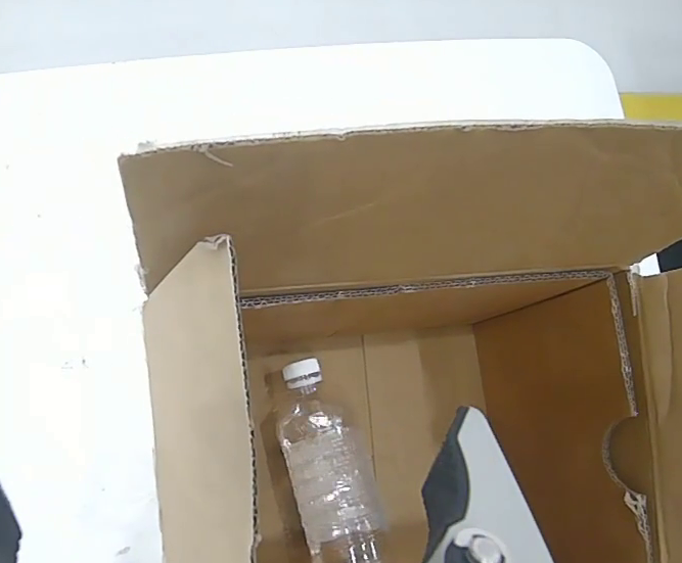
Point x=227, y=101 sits 49 cm from the camera.
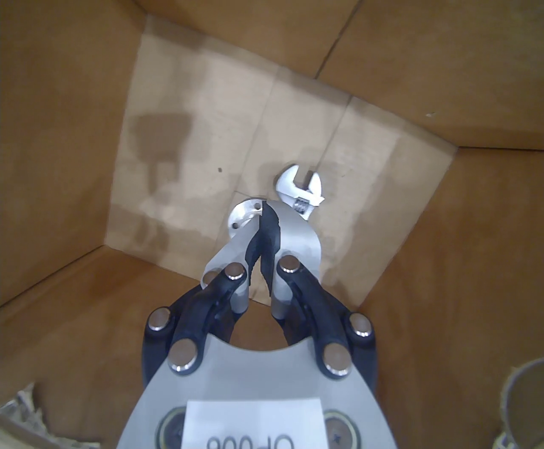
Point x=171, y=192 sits 19 cm from the camera.
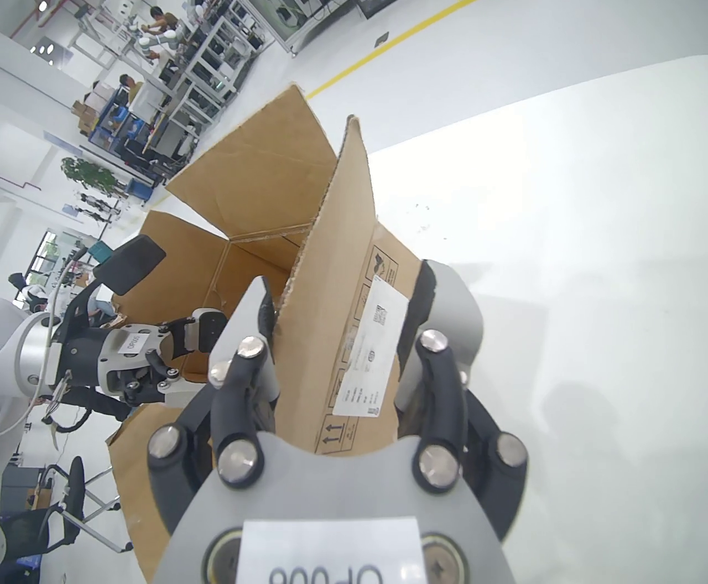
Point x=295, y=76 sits 276 cm from the camera.
